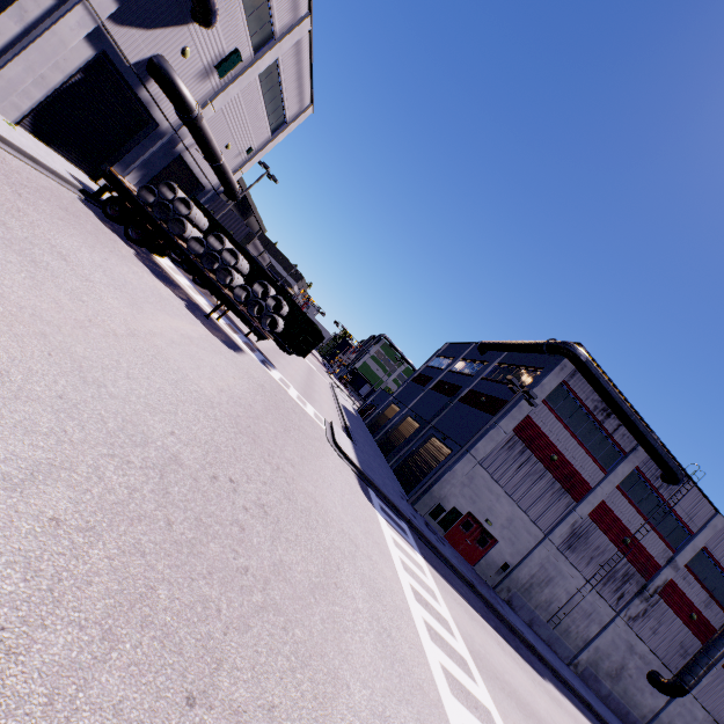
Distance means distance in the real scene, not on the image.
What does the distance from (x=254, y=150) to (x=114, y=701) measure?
31847 mm

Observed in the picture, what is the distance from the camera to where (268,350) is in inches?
1040

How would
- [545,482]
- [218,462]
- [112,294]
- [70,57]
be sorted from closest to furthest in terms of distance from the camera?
[218,462]
[112,294]
[70,57]
[545,482]

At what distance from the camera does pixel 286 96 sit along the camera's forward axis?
2561cm

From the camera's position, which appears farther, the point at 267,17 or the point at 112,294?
the point at 267,17

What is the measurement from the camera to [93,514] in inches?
153

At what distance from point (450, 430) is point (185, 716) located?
26.4 m

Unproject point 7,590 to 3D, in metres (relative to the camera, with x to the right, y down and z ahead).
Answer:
(-2.66, 1.72, 2.76)

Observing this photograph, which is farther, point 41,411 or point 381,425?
point 381,425

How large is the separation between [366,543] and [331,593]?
4.13m

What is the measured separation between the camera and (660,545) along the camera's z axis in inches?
1010

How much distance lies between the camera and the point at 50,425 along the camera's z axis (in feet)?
14.3

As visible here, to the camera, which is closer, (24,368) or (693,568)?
(24,368)

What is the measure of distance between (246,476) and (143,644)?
4.37m

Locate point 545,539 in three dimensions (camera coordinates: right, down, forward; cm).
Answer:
(1200, 1166, 2434)

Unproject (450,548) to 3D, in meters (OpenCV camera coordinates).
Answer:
(5.27, 11.22, 22.23)

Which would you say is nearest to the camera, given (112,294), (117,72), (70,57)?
(112,294)

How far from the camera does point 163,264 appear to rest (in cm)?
1871

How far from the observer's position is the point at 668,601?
26006mm

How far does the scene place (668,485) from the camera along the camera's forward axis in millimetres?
25488

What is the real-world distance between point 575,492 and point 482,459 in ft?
22.9

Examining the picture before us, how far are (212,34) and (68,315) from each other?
1787 cm

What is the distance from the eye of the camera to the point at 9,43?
1191 cm
